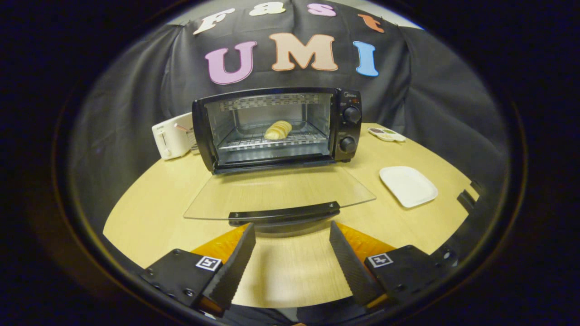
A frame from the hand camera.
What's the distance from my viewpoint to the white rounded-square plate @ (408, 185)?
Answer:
The depth is 25.3 cm.
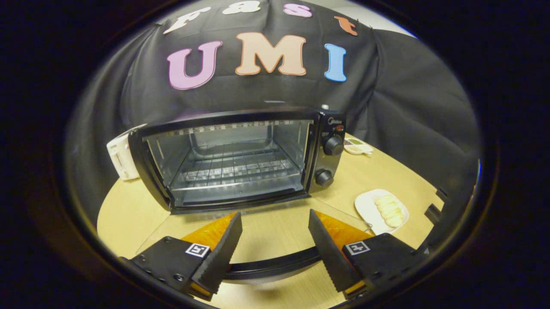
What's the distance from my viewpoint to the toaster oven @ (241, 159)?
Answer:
The depth is 37.1 cm.
